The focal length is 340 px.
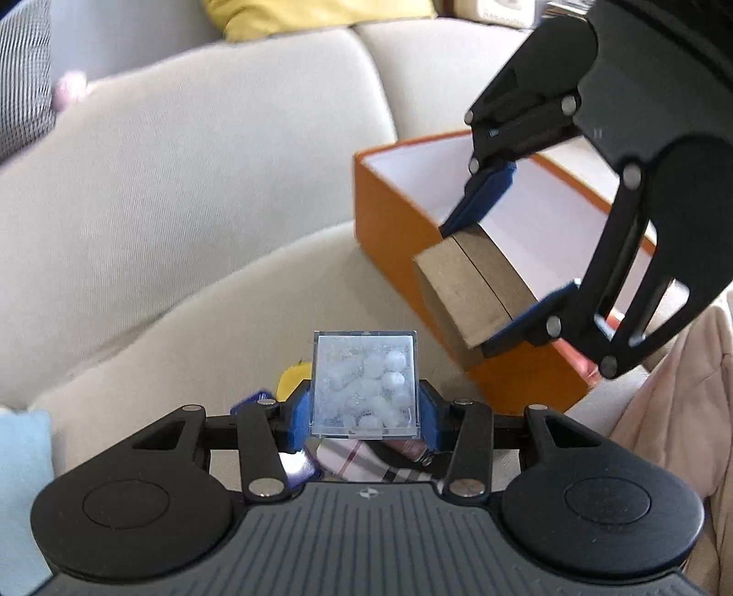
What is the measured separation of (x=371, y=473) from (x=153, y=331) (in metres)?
0.290

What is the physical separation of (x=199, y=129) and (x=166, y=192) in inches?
3.22

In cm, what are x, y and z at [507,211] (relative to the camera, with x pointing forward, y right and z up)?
(40.7, 18.0, 12.9)

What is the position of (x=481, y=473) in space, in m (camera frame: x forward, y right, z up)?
(0.065, 0.024, -0.035)

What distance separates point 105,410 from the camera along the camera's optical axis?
27.4 centimetres

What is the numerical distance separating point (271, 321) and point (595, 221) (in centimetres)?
35.5

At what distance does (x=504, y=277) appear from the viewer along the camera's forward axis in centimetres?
17.6

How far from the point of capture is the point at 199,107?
307mm

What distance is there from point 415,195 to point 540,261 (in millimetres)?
168

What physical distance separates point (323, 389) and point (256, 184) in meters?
0.328

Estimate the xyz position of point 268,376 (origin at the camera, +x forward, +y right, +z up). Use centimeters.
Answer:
(29.6, -9.1, -6.0)

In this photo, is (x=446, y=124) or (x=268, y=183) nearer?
(x=268, y=183)

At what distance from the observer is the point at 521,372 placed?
214 mm

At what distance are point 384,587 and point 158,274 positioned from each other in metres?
0.412

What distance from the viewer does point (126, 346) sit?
0.349m

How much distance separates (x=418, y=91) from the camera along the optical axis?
1.467 ft

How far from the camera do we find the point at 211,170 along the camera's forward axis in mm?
342

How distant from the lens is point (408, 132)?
47.2 centimetres

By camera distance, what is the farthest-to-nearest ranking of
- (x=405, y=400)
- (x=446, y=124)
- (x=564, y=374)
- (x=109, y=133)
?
1. (x=446, y=124)
2. (x=109, y=133)
3. (x=564, y=374)
4. (x=405, y=400)

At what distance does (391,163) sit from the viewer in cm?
32.6

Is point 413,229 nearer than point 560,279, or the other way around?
point 413,229

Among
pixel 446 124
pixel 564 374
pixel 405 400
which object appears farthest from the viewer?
pixel 446 124

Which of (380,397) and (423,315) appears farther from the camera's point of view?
(423,315)
